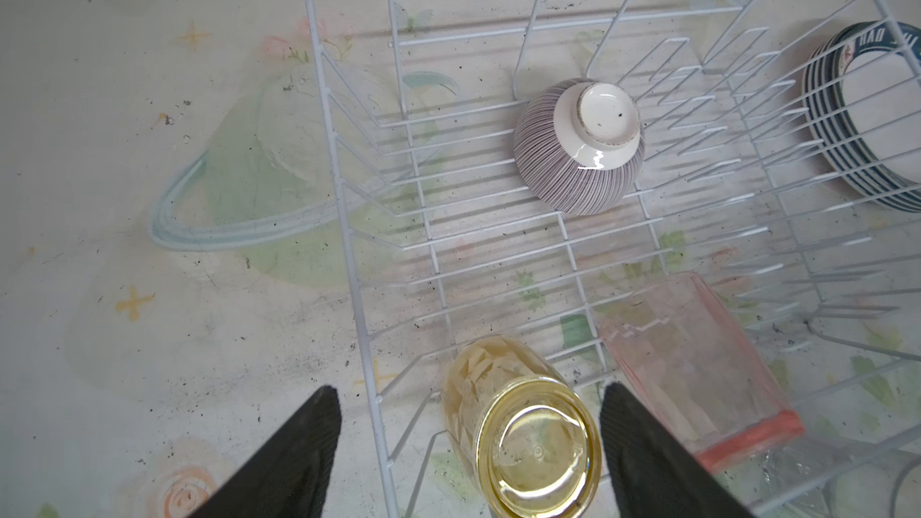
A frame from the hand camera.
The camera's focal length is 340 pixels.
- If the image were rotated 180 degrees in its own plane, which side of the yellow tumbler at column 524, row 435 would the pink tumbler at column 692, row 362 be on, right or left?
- Left
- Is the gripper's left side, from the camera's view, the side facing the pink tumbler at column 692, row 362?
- No
